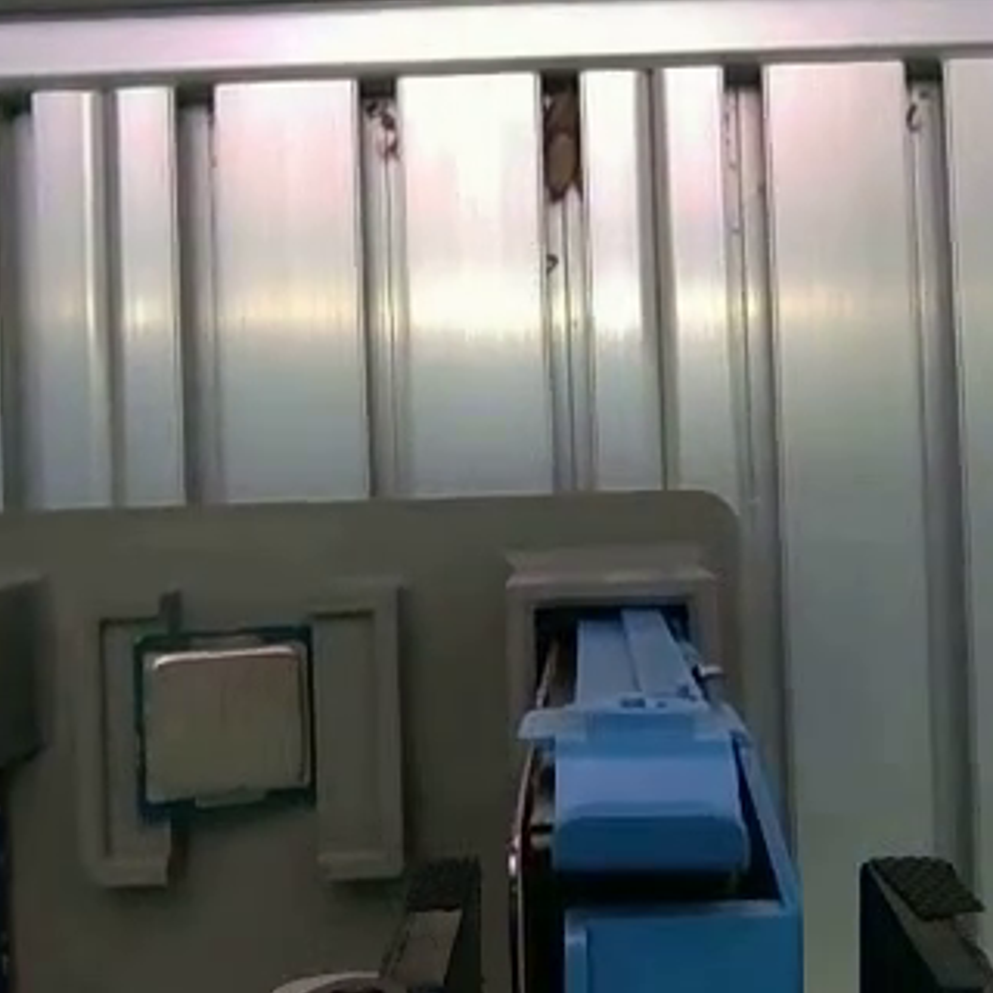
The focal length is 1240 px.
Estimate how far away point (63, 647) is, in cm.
25.5
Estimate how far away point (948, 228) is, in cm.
27.1
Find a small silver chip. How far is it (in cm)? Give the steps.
Location: (228, 696)
Endpoints: (226, 640), (226, 802)
Size in pixels = 802 - 640 = 162 px
Real size ≈ 3.2 cm
Depth = focal length × real size / size in pixels = 1240 × 3.2 / 162 = 24.5 cm
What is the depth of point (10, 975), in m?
0.254
